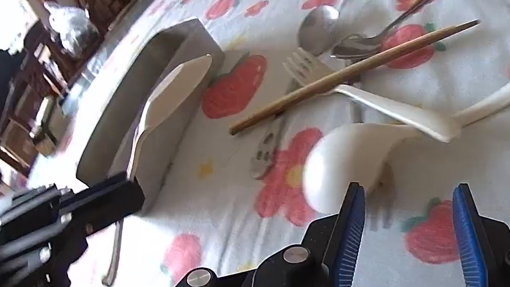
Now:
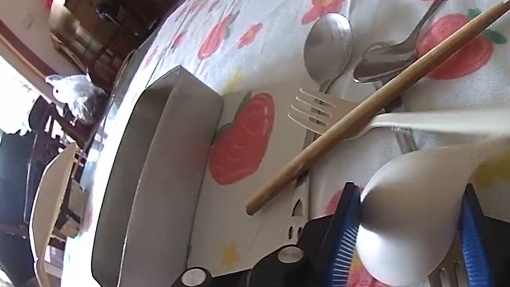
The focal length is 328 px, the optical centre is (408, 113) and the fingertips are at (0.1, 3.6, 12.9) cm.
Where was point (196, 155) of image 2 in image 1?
[194, 93]
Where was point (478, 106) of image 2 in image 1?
[407, 99]
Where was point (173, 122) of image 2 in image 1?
[183, 63]
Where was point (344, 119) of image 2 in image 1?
[318, 79]
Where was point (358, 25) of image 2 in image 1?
[345, 18]
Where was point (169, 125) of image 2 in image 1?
[179, 65]
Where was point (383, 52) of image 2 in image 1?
[357, 41]
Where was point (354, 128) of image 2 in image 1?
[324, 88]
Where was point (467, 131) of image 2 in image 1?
[392, 116]
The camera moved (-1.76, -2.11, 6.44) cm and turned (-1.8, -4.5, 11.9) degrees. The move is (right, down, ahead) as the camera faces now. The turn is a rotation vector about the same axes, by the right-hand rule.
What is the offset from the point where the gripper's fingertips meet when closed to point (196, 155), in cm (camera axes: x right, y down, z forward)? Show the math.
Same point in image 1: (194, 93)
Lens distortion: too large to triangulate
Estimated depth ≈ 22.3 cm
Right of the camera ≈ -17.1 cm
Down from the camera ≈ 3.4 cm
From the fingertips = (right, down, depth) − fingertips = (-17.1, 3.4, 22.3) − (0.1, 3.6, 12.9) = (-17.2, -0.2, 9.4) cm
Between the fingers? no
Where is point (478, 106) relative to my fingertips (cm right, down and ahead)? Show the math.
Same point in image 1: (407, 99)
Lens distortion: small
Corrected for the turn = (407, 99) rotated by (1.8, 4.5, -11.9) degrees = (429, 87)
Parallax in x = 429 − 478 = -49 px
Pixels from centre = 429 − 408 = 21 px
Depth = (focal length × move right − pixels from centre × move ahead) / parallax = (328 × (-1.76) − 21 × 6.44) / (-49) = (-577.28 − 135.24) / (-49) = -712.52 / (-49) = 14.5 cm
Right of the camera = (x − centre x) × depth / focal length = (478 − 408) × 14.5 / 328 = 3.1 cm
Down from the camera = (y − centre y) × depth / focal length = (106 − 113) × 14.5 / 328 = -0.3 cm
From the fingertips = (right, down, depth) − fingertips = (3.1, -0.3, 14.5) − (0.1, 3.6, 12.9) = (3.0, -3.9, 1.6) cm
Between the fingers? no
